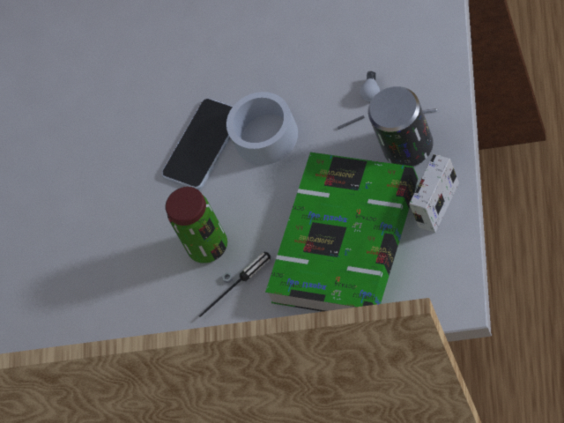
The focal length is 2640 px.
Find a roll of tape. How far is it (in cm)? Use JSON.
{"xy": [256, 109], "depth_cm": 385.4}
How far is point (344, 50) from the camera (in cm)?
389.0
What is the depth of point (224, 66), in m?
3.93
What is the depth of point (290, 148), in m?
3.82
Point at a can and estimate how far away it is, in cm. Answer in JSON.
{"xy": [400, 126], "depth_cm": 367.4}
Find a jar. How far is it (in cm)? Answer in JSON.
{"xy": [196, 225], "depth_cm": 367.5}
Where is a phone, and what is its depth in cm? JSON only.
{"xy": [199, 145], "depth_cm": 386.0}
